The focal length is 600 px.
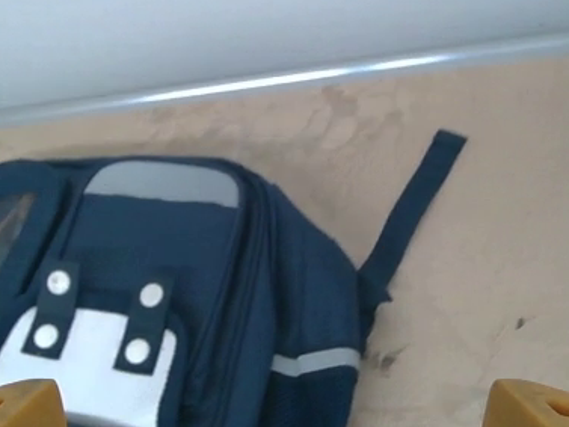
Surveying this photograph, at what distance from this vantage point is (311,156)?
0.519 m

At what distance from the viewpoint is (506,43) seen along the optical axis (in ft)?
1.858

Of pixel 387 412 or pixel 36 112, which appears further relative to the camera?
pixel 36 112

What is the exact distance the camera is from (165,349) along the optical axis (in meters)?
0.338

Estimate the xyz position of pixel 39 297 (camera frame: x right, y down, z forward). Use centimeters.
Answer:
(-14.9, 5.1, 35.8)

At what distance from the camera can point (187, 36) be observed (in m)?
0.599

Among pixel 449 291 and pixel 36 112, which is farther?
pixel 36 112

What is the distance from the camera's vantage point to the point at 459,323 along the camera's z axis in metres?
0.413

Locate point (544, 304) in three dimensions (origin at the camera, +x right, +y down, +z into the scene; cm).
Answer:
(17.6, 6.1, 40.9)

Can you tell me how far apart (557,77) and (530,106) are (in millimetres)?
41

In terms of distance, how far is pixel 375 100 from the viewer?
1.776 feet

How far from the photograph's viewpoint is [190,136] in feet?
1.834

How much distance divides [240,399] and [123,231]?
0.133 metres

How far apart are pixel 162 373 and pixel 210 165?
0.510 feet

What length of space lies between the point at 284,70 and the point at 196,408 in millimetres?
374

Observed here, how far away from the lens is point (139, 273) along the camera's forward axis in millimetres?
367

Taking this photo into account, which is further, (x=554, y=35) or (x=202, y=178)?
(x=554, y=35)

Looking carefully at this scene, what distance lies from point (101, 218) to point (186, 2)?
10.47 inches

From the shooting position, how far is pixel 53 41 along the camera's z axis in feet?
1.983

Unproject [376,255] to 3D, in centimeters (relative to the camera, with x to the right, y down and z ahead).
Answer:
(6.9, 3.1, 45.0)

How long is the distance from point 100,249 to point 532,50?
16.52 inches
